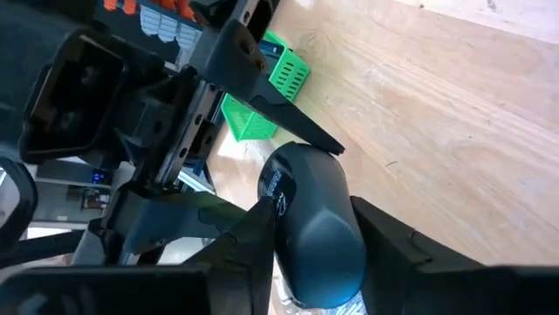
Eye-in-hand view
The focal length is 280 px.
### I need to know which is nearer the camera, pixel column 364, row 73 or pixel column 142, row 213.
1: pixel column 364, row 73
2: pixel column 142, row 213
2

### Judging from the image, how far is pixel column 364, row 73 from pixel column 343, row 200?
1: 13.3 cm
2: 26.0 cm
2

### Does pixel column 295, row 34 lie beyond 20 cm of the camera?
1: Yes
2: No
1

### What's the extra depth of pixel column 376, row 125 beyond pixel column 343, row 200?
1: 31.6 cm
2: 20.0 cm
2

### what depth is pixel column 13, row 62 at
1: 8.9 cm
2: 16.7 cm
1

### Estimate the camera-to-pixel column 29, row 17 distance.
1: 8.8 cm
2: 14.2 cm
1

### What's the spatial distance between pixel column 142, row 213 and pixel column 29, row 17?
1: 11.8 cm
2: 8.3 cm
2

